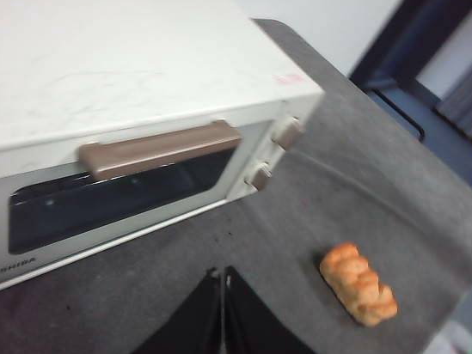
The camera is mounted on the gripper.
<question>What is the full left/right, up/down, forward/back move of the jaws toward the oven @ (113, 107)? I need it in inches. Round it.</question>
<answer>left by 3; up by 1; forward by 7</answer>
<question>Which is nearer to the fingertips of the gripper, the bread @ (358, 284) or the handle @ (161, 148)?</question>
<answer>handle</answer>
